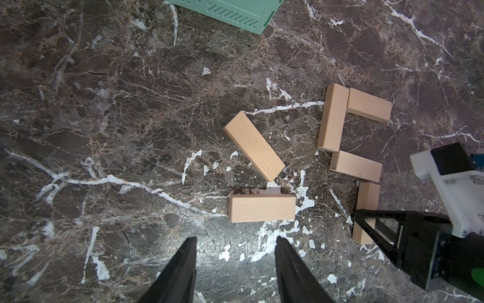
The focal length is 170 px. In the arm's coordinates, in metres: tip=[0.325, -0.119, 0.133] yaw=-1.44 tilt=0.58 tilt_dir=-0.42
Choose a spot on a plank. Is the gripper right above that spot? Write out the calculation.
Plank: at (241, 129)
Where the gripper would land: (205, 197)
Gap right in the picture ≈ 0.040 m
Gap up in the picture ≈ 0.076 m
Picture right, in the arm's axes = (cos(yaw), sin(yaw)) = (cos(-1.44), sin(-1.44)) = (0.130, -0.991)
Picture up, in the arm's axes = (-sin(yaw), cos(yaw)) = (0.991, 0.130)
Move = gap right × picture right + gap up × picture up = 0.040 × (0.130, -0.991) + 0.076 × (0.991, 0.130) = (0.081, -0.030) m
Goal = tip + move = (0.325, -0.119) + (0.081, -0.030) = (0.406, -0.149) m
Distance to move = √(0.081² + (-0.030)²) = 0.086 m
Lined up (within 0.02 m)? 0.086 ≥ 0.02, so no
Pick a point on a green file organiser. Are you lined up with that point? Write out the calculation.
Green file organiser: at (247, 14)
Where the gripper would land: (205, 197)
Gap right in the picture ≈ 0.044 m
Gap up in the picture ≈ 0.199 m
Picture right, in the arm's axes = (cos(yaw), sin(yaw)) = (cos(-1.44), sin(-1.44)) = (0.130, -0.991)
Picture up, in the arm's axes = (-sin(yaw), cos(yaw)) = (0.991, 0.130)
Move = gap right × picture right + gap up × picture up = 0.044 × (0.130, -0.991) + 0.199 × (0.991, 0.130) = (0.203, -0.018) m
Goal = tip + move = (0.325, -0.119) + (0.203, -0.018) = (0.528, -0.137) m
Distance to move = √(0.203² + (-0.018)²) = 0.204 m
Lined up (within 0.02 m)? 0.204 ≥ 0.02, so no
